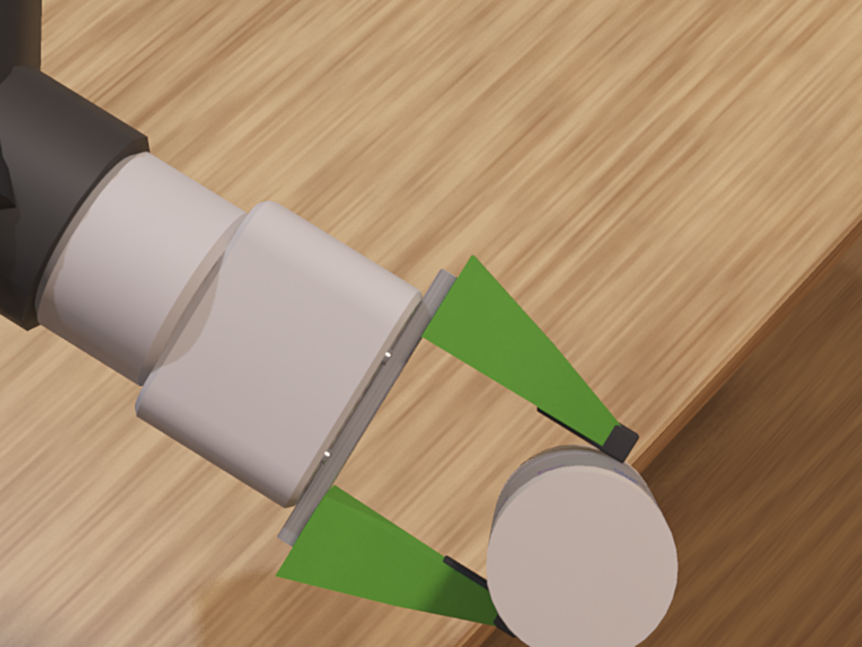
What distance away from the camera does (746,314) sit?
88.2 cm

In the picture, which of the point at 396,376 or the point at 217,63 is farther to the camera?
the point at 217,63

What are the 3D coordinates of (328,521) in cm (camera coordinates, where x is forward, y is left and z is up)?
(55.2, 3.0, -5.8)

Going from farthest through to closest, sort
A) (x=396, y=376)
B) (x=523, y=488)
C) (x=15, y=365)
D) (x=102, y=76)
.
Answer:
(x=102, y=76), (x=15, y=365), (x=396, y=376), (x=523, y=488)

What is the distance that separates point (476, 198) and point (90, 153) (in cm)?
39.6

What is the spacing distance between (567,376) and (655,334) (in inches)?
13.04

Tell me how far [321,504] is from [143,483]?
1.011 ft

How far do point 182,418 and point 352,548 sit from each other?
0.063 meters

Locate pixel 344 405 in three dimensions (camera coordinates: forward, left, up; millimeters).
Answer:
(543, 25, -24)

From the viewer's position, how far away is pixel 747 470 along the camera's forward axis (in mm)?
1540

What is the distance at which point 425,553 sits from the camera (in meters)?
0.558

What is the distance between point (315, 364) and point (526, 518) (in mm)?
81

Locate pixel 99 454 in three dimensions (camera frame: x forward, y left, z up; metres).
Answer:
(0.851, 0.150, -0.059)

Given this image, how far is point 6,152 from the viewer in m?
0.535

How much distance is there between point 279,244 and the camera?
54.3cm

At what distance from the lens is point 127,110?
94.8 cm

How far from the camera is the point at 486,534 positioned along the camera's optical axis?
0.829 metres

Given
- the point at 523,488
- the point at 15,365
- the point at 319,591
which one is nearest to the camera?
the point at 523,488

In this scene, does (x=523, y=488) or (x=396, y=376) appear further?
(x=396, y=376)

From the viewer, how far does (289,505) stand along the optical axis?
55.2 cm

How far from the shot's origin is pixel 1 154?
0.534 m

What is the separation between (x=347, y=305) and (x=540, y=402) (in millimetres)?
64

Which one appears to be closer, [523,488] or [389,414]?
[523,488]
